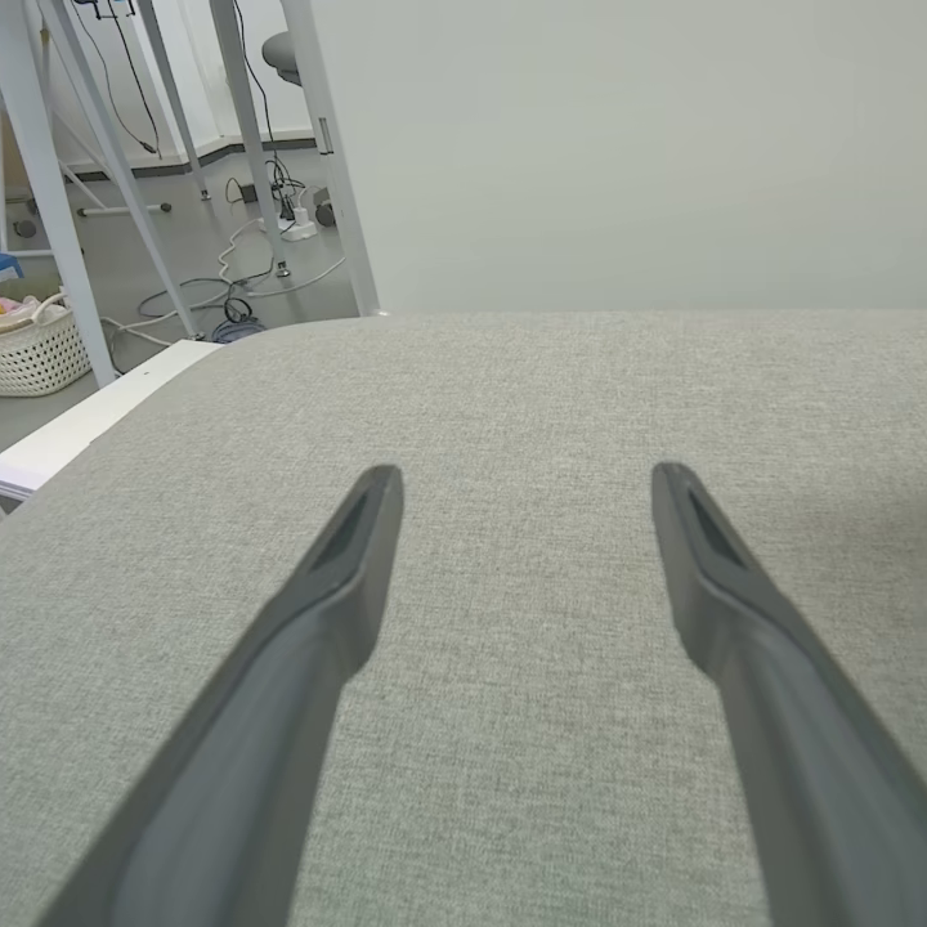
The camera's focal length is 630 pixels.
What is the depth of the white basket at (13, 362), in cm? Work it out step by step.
Physical size ≈ 12.5 cm
Endpoints: (8, 331), (19, 396)
Size in the image = sqrt((19 - 8)^2 + (396 - 331)^2) = 66 px
Distance from the camera = focal length * physical size / size in the image = 630 * 12.5 / 66 = 119.3 cm
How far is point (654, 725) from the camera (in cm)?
18.6
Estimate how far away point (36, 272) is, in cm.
185.5
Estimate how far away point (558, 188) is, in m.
0.618
